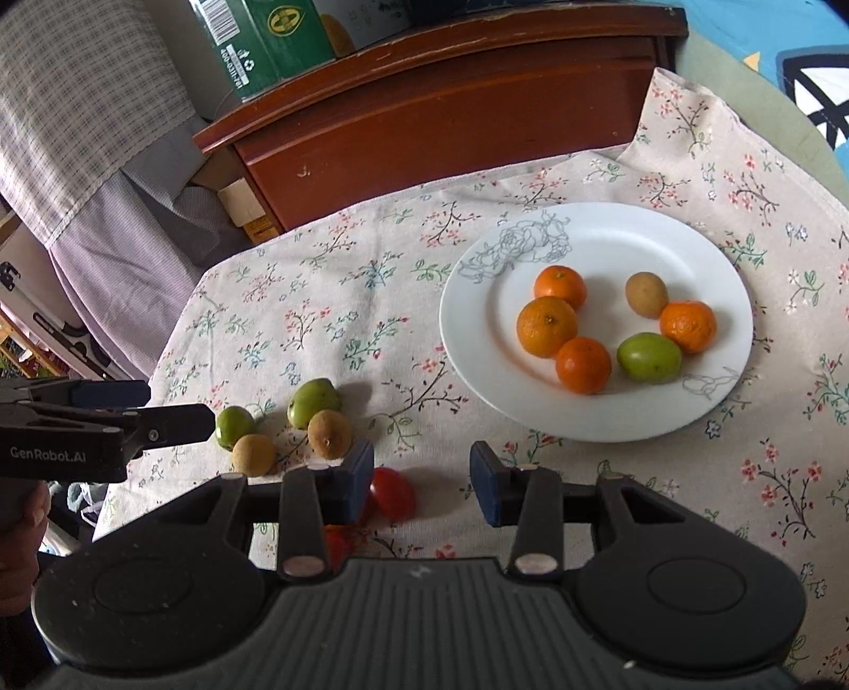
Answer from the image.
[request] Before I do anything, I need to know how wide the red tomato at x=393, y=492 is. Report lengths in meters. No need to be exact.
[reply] 0.02
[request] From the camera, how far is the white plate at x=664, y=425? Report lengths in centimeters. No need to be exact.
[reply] 16
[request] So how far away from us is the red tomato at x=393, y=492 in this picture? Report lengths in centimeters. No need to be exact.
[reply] 19
